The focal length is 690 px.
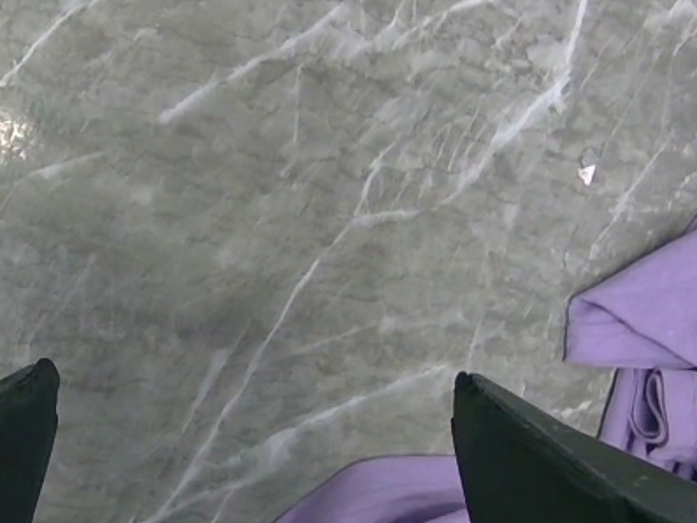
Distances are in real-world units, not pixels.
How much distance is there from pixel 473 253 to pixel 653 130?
0.385 ft

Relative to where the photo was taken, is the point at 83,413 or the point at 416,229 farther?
the point at 416,229

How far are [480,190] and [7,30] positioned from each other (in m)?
0.190

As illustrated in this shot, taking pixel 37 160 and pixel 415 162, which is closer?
pixel 37 160

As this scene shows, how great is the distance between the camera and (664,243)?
35.6 cm

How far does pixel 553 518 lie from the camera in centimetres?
9.5

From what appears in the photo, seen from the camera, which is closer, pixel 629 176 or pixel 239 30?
pixel 239 30

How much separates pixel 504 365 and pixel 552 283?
0.144 feet

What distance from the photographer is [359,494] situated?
0.282 m

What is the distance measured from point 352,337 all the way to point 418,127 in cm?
8.8

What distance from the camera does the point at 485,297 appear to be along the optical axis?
0.306 meters

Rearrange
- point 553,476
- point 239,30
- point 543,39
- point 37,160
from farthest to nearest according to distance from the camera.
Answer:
point 543,39, point 239,30, point 37,160, point 553,476

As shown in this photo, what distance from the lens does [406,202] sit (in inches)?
11.12

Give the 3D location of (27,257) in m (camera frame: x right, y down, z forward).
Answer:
(-0.105, -0.002, 0.216)

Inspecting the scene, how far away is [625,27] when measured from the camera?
0.330m

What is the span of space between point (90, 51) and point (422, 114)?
0.424 ft

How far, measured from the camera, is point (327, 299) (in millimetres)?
270

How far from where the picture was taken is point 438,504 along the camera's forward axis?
30.0cm

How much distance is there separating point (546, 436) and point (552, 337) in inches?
9.11

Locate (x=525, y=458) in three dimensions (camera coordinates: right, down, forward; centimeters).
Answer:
(2.7, 3.0, 10.6)

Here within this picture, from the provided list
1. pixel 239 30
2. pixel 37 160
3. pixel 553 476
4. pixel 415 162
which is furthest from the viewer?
pixel 415 162

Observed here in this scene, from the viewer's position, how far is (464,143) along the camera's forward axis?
293mm

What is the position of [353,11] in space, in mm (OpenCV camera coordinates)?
(1, -93, 264)
